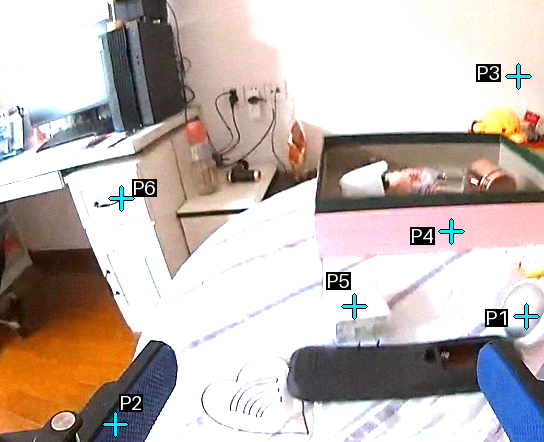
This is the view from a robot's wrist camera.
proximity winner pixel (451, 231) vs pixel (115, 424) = pixel (115, 424)
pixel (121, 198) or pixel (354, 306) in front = pixel (354, 306)
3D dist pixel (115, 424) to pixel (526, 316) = 0.225 m
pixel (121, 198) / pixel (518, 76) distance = 1.537 m
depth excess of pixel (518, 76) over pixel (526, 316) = 0.958 m
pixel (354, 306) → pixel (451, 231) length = 0.134 m
